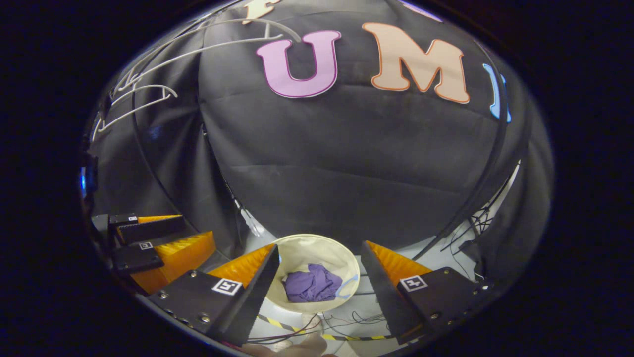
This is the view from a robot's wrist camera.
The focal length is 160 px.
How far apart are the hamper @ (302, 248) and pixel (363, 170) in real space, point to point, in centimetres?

44.1

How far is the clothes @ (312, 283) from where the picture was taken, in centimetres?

64.6

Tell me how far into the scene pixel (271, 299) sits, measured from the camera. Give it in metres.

0.433

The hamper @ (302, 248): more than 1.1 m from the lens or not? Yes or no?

no

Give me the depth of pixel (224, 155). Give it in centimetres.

61.1

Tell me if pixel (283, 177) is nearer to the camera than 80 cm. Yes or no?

yes

